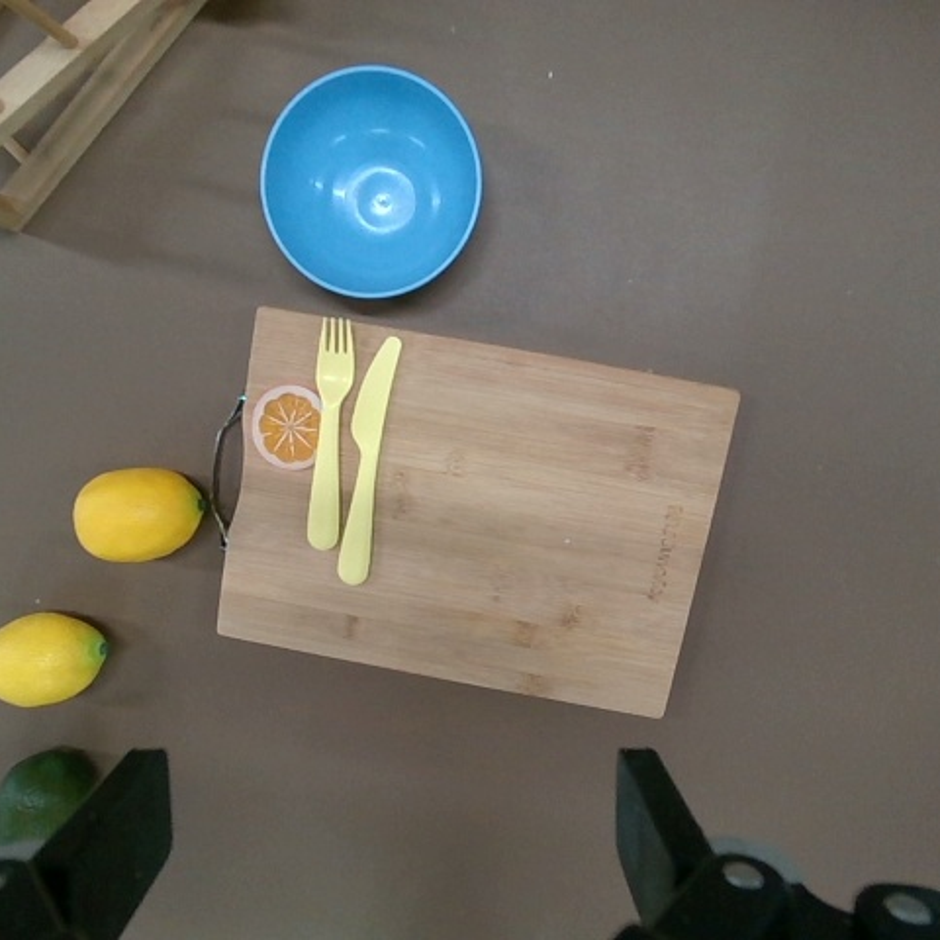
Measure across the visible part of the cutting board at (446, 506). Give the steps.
Actual span ≈ 32.6 cm
Edges: (242, 467), (702, 557)
Span in the image = √((702 − 242)² + (557 − 467)²) = 469 px
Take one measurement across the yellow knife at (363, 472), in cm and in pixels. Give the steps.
Actual span ≈ 16.8 cm
Edges: (348, 582), (382, 343)
Span in the image = √((382 − 348)² + (582 − 343)²) = 241 px
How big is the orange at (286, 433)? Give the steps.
Actual span ≈ 5.7 cm
Edges: (286, 386), (286, 469)
Span in the image = 469 − 386 = 83 px
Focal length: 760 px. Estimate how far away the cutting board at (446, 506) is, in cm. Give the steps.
Distance = focal length × actual span / span in the image = 760 × 32.6 / 469 = 52.8 cm
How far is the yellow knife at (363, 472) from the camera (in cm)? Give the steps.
Distance = focal length × actual span / span in the image = 760 × 16.8 / 241 = 53.0 cm
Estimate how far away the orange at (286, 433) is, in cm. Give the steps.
Distance = focal length × actual span / span in the image = 760 × 5.7 / 83 = 52.2 cm
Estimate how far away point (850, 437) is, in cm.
51.6
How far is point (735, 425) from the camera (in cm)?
51.9
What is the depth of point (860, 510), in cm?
52.3
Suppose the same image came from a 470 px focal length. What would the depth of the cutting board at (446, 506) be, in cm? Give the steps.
Distance = focal length × actual span / span in the image = 470 × 32.6 / 469 = 32.7 cm
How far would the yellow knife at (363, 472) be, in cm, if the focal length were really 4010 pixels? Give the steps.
Distance = focal length × actual span / span in the image = 4010 × 16.8 / 241 = 279.5 cm
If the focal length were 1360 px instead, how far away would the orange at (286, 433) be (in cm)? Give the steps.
Distance = focal length × actual span / span in the image = 1360 × 5.7 / 83 = 93.4 cm
